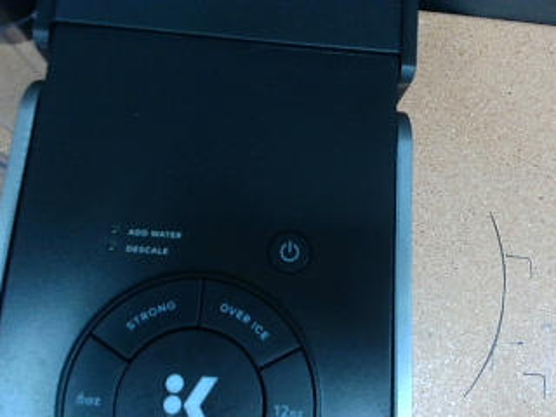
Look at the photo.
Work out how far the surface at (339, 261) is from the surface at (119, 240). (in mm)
63 millimeters

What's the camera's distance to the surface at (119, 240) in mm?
150 millimeters

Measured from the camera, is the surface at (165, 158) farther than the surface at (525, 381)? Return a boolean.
False

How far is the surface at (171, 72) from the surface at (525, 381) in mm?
411 millimeters

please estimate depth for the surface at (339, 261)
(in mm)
152 millimeters

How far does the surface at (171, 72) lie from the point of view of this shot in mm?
163 millimeters

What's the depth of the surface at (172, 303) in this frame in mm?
145 millimeters

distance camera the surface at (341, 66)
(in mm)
166 millimeters

